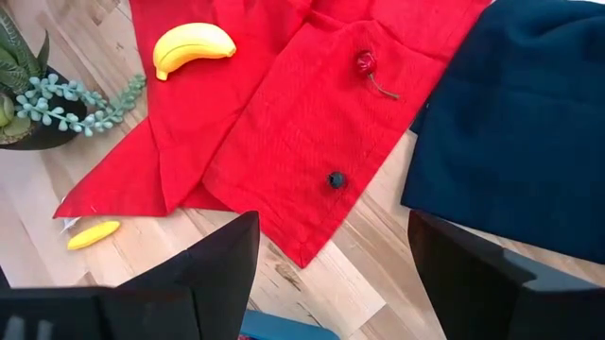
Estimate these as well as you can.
distance from camera to pixel [496, 261]? Round it.
=> 3 inches
Quick one: pixel [280, 65] or pixel [57, 55], which is farther out from the camera?
=> pixel [57, 55]
Find the distance between pixel [280, 65] and pixel [349, 256]. Round it.
=> 7 inches
Please tell me the depth of pixel [349, 256] as seen from the camera. Round it.
=> 11 inches
Is pixel [536, 181] nearer the camera than pixel [25, 130] is?
=> yes
How far does pixel [319, 255] lie from the point of view of this shot? Round it.
=> 11 inches
